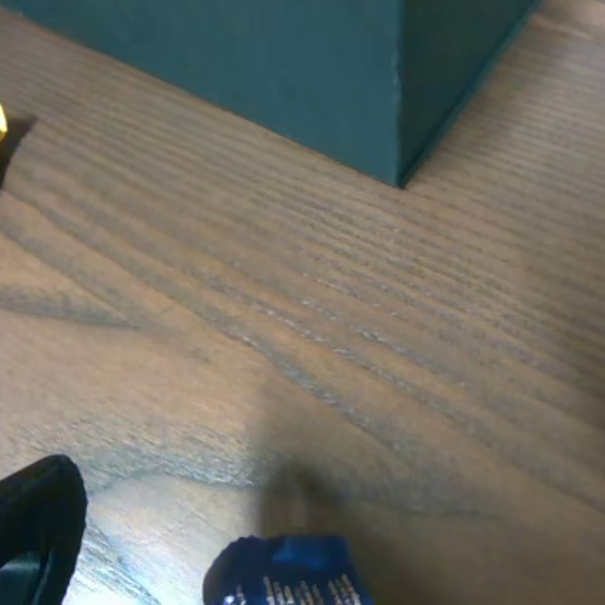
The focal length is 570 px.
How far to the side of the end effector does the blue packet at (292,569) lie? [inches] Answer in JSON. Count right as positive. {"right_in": -0.5}
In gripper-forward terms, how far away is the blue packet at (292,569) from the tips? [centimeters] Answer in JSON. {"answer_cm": 1.2}
